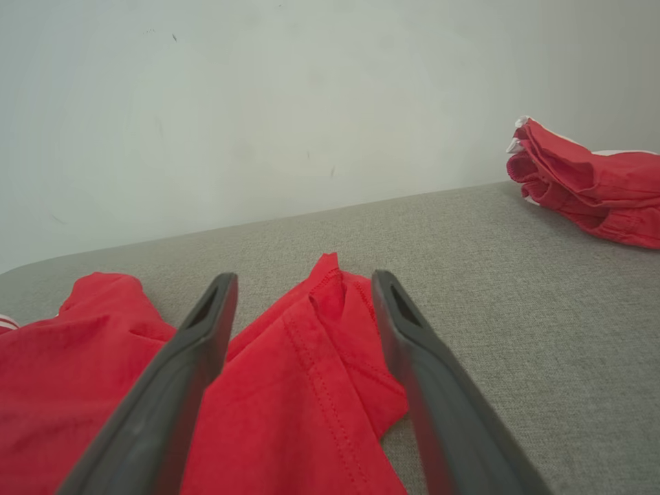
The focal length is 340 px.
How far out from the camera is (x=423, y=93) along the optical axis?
1.515 feet

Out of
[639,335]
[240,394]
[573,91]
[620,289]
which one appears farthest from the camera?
[573,91]

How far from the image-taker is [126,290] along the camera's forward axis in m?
0.249

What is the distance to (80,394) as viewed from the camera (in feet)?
0.572

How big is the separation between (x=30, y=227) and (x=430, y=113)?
766 mm

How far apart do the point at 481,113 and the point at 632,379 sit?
40.2 centimetres

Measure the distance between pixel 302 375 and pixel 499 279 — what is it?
0.490ft

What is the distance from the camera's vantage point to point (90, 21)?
0.446 meters

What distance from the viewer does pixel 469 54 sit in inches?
17.11

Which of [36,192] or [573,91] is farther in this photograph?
[36,192]

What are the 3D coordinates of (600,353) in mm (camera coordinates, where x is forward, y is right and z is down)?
(172, 137, 54)

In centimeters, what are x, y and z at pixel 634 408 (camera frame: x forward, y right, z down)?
(14.8, 13.5, 7.1)

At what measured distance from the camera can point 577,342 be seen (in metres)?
0.180

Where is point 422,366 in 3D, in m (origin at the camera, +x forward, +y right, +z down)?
(0.076, 0.021, 0.026)

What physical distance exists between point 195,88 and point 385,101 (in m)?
0.274

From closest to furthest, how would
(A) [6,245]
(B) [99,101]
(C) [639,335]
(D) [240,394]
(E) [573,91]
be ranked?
1. (D) [240,394]
2. (C) [639,335]
3. (E) [573,91]
4. (B) [99,101]
5. (A) [6,245]

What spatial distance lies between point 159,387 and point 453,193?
0.360m

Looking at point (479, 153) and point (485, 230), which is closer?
point (485, 230)

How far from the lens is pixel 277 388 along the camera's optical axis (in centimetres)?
15.5

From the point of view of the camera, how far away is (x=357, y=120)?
48.7 centimetres

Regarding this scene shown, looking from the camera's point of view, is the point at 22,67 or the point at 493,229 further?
the point at 22,67

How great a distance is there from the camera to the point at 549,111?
46.0 cm

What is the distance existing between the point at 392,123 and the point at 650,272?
35.3 centimetres
